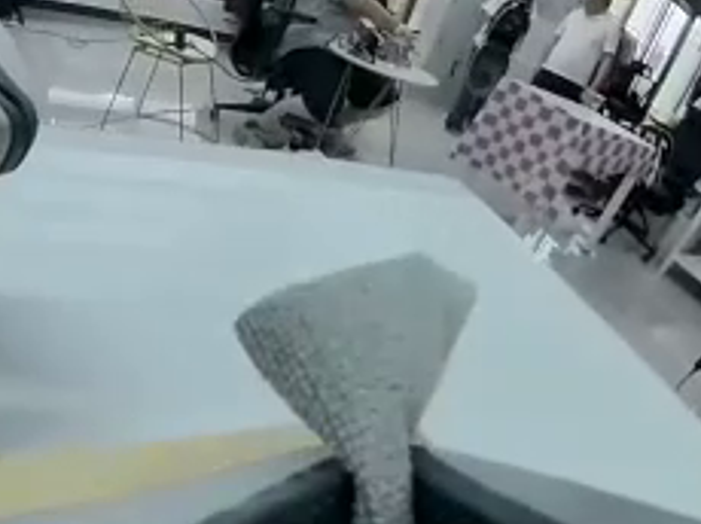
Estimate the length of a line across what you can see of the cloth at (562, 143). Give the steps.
Physical size: about 57.4 cm
Endpoints: (522, 202), (586, 109)
Size in pixels = sqrt((586 - 522)^2 + (202 - 109)^2) = 113 px
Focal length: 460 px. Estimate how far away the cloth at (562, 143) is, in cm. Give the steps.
Distance = focal length * physical size / size in pixels = 460 * 57.4 / 113 = 233.7 cm
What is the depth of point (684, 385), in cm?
198.3
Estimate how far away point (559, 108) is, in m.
2.196
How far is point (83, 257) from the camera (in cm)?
24.9
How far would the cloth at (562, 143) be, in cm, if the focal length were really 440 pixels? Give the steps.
Distance = focal length * physical size / size in pixels = 440 * 57.4 / 113 = 223.5 cm
